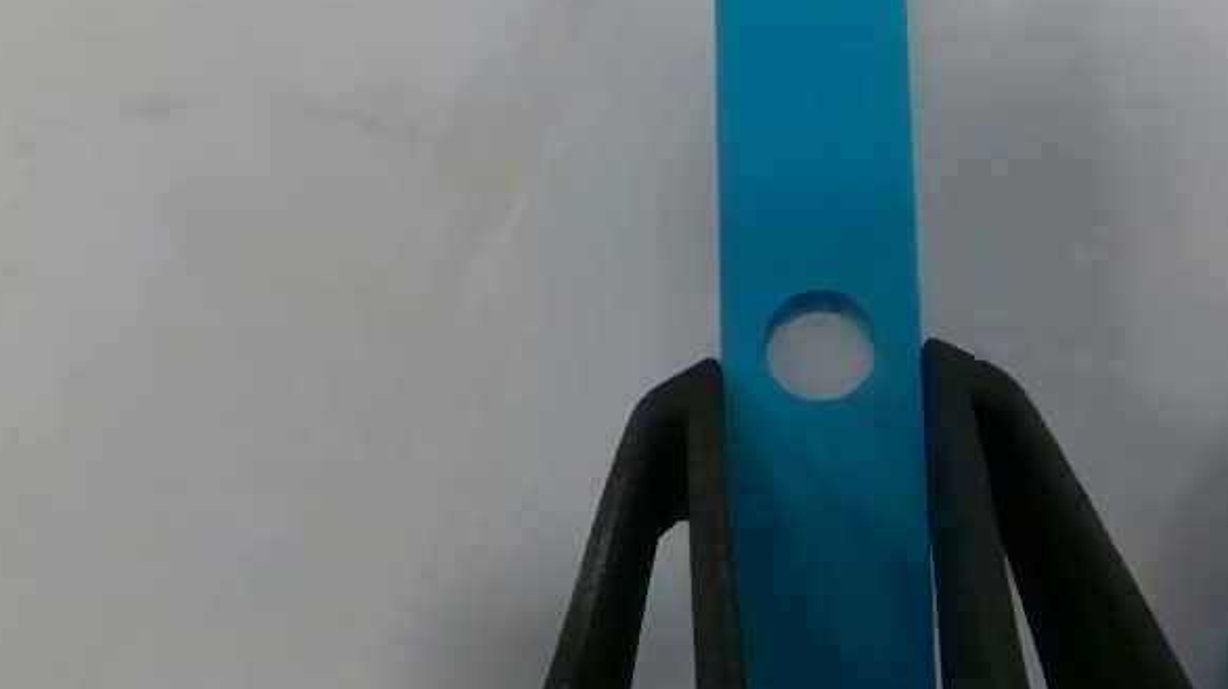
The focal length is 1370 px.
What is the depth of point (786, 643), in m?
0.125
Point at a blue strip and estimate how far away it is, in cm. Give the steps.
Position in the image: (814, 107)
Edge pixels: (726, 404), (921, 395)
Span in the image = √((921 - 726)² + (404 - 395)²) = 195 px
Real span ≈ 1.8 cm
Depth = focal length × real span / span in the image = 1370 × 1.8 / 195 = 12.6 cm
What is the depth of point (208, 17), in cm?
16.1
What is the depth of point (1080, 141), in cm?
15.8
